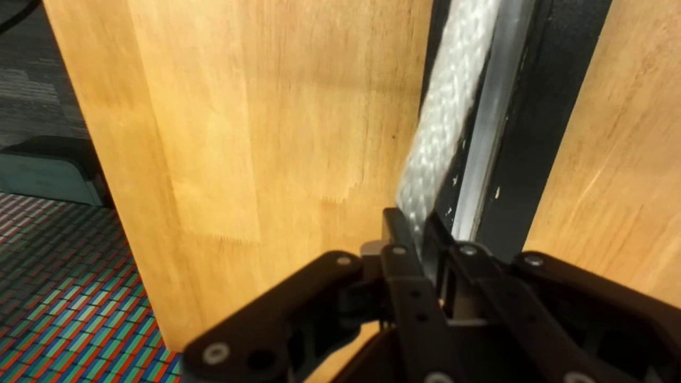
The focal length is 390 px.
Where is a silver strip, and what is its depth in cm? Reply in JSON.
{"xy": [495, 110], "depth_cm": 18.3}
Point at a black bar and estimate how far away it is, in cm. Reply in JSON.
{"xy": [548, 101], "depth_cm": 17.4}
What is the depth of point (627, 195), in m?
0.248
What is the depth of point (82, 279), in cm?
99.1
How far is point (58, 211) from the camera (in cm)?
121.7
